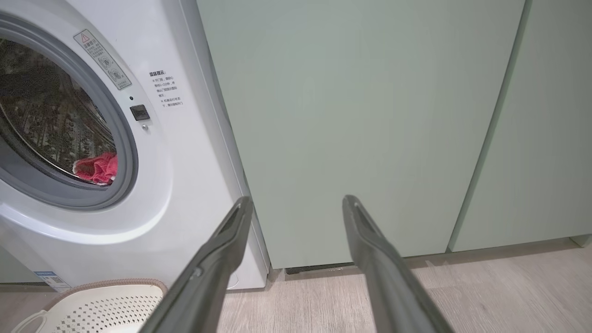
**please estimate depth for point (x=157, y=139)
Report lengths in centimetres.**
~37.6 cm

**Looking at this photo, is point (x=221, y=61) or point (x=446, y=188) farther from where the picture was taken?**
point (x=446, y=188)

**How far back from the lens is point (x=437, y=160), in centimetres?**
~40.5 cm

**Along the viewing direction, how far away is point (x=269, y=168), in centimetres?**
~40.5 cm

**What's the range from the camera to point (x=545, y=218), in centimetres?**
~49.3 cm

